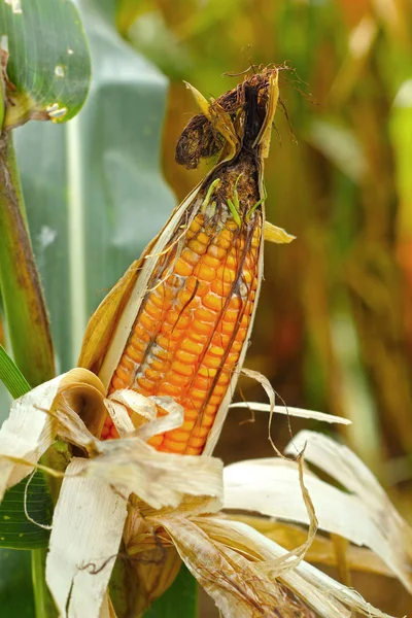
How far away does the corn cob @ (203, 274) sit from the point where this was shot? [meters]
0.423m
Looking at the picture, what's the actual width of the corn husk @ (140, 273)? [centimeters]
5.2cm
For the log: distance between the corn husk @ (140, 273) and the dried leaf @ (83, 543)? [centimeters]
12.0cm
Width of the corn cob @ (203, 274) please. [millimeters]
43mm
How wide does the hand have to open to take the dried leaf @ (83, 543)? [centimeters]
2.6cm
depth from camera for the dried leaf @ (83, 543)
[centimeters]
38.8cm
